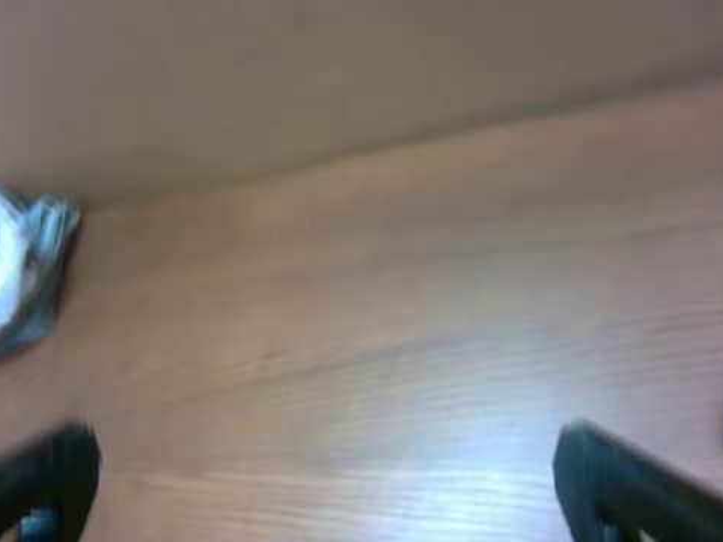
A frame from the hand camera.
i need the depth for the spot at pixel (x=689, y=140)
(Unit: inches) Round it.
It's about 20 in away.
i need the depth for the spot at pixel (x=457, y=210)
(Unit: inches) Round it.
It's about 21 in away.
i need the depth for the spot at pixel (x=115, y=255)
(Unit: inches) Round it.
It's about 25 in away.
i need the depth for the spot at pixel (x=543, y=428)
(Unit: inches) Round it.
It's about 16 in away.
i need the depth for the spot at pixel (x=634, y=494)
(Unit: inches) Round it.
It's about 3 in away.
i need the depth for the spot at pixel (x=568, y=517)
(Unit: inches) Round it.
It's about 4 in away.
